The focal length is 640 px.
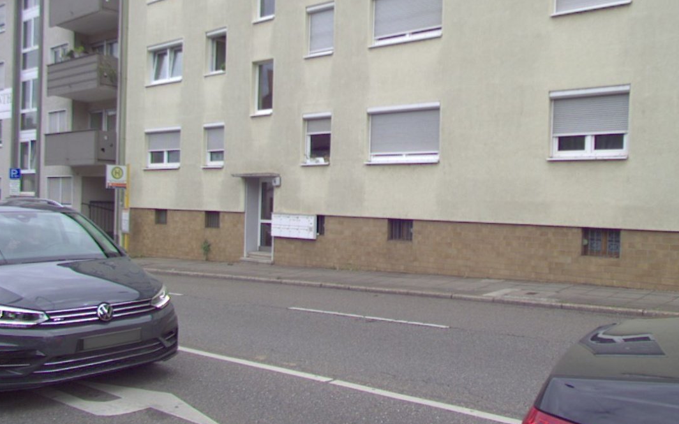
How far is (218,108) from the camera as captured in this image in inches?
797

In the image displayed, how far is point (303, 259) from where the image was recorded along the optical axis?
58.2 feet

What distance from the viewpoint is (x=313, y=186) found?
17445mm

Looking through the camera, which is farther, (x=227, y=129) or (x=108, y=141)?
(x=108, y=141)

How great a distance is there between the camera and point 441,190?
14.7 metres

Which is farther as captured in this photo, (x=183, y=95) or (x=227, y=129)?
(x=183, y=95)

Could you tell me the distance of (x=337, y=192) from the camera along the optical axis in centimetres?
1690

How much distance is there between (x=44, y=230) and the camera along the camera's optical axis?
287 inches

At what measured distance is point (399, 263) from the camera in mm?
15546

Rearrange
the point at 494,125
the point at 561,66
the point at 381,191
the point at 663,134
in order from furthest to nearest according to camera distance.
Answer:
the point at 381,191 → the point at 494,125 → the point at 561,66 → the point at 663,134

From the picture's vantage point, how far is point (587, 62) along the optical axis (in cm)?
1239

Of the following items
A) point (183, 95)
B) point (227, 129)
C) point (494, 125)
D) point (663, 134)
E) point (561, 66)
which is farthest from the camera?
point (183, 95)

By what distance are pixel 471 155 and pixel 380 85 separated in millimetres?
3198

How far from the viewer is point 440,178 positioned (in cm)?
1468

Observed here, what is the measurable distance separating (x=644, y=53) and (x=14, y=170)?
23.9 metres

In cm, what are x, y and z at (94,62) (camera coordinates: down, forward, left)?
(-535, 2376, 896)

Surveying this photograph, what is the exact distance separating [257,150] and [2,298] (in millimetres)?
14211

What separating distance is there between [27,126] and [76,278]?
2848 cm

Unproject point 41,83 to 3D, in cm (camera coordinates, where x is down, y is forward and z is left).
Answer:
(-555, 2878, 1310)

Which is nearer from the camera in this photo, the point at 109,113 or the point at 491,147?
the point at 491,147

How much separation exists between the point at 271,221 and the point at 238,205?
160 centimetres

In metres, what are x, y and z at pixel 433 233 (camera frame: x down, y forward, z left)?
(0.50, 14.89, -2.23)

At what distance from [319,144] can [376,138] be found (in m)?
2.88
